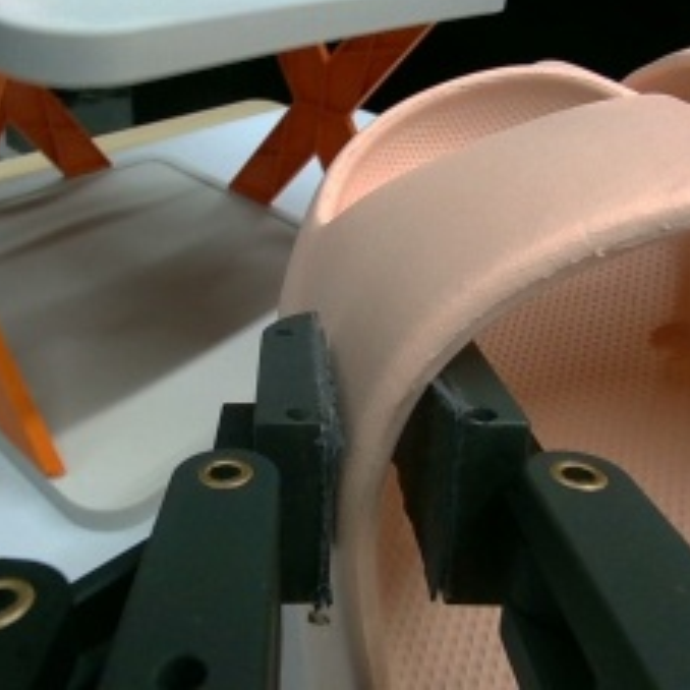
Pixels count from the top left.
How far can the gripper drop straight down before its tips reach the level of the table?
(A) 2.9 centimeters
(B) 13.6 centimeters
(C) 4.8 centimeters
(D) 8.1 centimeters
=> B
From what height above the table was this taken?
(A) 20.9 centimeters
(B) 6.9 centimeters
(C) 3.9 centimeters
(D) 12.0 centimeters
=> A
